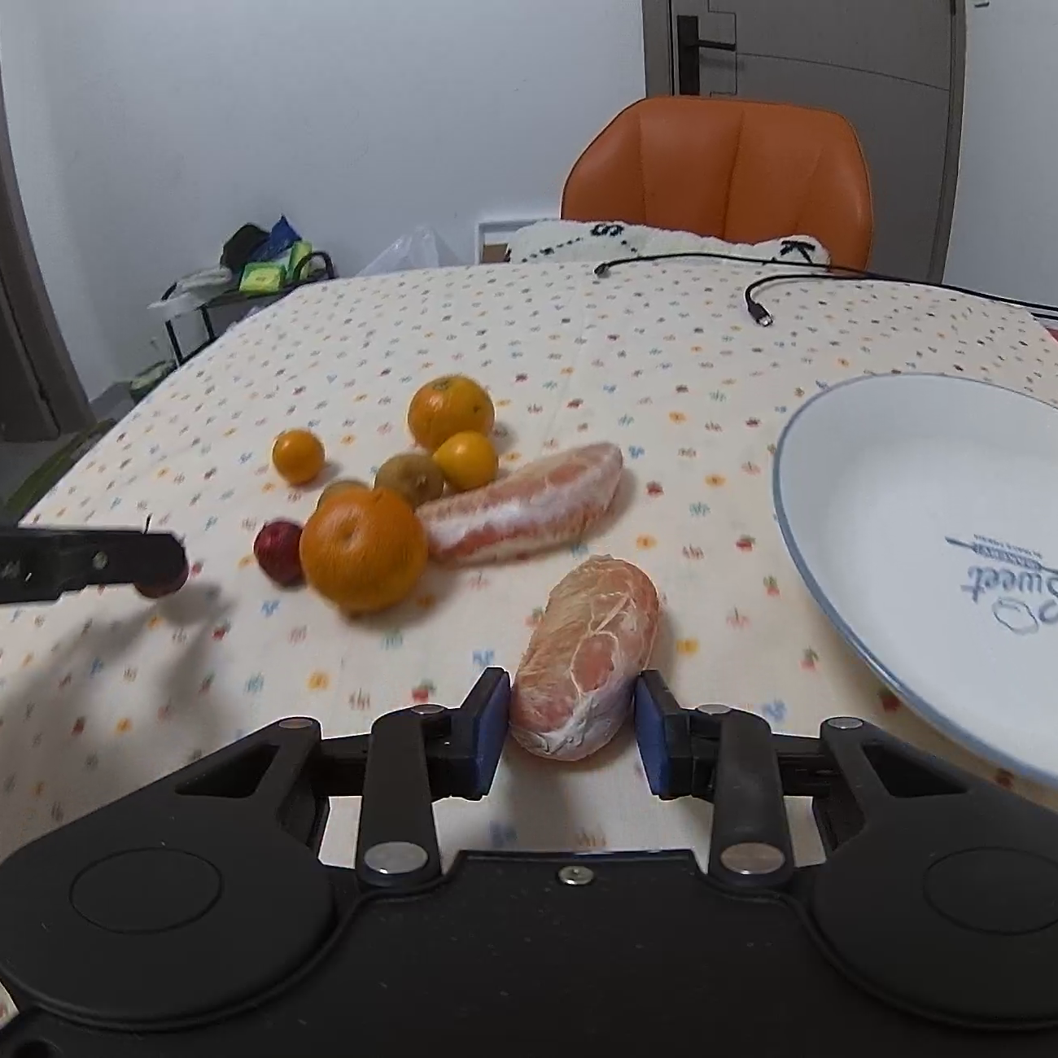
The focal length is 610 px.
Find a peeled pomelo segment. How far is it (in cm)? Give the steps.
Position in the image: (588, 652)
Edges: (529, 640), (636, 677)
Apparent span = √((636 − 529)² + (677 − 640)²) = 113 px
Real span ≈ 2.7 cm
Depth = focal length × real span / apparent span = 610 × 2.7 / 113 = 14.6 cm
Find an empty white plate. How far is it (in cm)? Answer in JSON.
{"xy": [925, 456], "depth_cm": 23.0}
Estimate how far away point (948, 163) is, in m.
1.223
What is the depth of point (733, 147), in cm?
76.4
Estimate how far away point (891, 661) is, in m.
0.166
